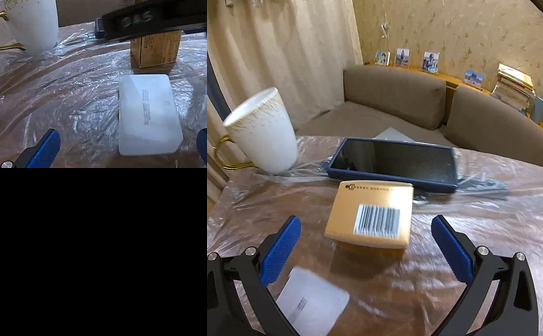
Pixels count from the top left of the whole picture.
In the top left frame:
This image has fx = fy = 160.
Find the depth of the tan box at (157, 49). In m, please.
0.194 m
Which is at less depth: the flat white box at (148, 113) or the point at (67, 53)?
the flat white box at (148, 113)
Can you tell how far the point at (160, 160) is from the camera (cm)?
12.9 cm
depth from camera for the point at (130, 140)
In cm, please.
12.4 cm
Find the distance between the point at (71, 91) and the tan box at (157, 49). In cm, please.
11.7 cm
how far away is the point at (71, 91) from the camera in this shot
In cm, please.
19.9 cm
